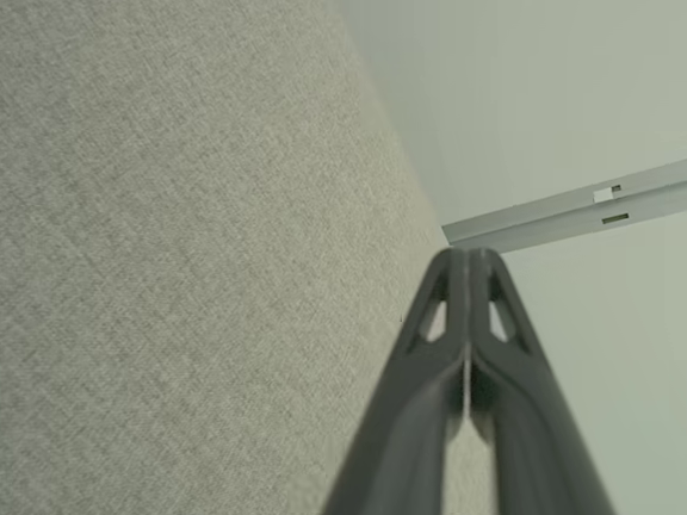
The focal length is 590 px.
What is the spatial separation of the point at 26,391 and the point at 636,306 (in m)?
0.803

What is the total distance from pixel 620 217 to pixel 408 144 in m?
0.299

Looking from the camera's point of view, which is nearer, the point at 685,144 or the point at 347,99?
the point at 347,99

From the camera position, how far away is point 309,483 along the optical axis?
23.6 cm

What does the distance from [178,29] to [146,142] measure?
0.182ft

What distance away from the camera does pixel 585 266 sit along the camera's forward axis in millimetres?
776

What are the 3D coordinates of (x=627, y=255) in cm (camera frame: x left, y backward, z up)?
(-39.1, -74.6, 0.2)

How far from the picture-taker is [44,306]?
16.7 cm

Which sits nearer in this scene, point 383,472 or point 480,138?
point 383,472

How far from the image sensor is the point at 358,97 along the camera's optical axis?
364mm

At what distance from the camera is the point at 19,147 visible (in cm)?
17.0

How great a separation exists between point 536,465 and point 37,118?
0.553ft

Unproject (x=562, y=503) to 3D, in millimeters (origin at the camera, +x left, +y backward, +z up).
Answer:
(-22, -56, -25)

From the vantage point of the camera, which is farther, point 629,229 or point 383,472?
point 629,229

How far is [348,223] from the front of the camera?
309mm

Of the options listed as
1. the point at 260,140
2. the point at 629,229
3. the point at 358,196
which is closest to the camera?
the point at 260,140

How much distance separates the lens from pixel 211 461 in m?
0.201

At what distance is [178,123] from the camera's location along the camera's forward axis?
0.221 m

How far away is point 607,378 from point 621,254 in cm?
23.5

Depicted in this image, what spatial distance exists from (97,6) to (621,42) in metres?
0.583

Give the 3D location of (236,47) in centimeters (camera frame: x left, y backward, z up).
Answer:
(4.6, -26.1, 9.3)

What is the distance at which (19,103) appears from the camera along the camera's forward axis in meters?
0.172

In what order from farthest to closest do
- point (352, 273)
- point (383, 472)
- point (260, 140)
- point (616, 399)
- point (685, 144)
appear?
point (616, 399) → point (685, 144) → point (352, 273) → point (260, 140) → point (383, 472)
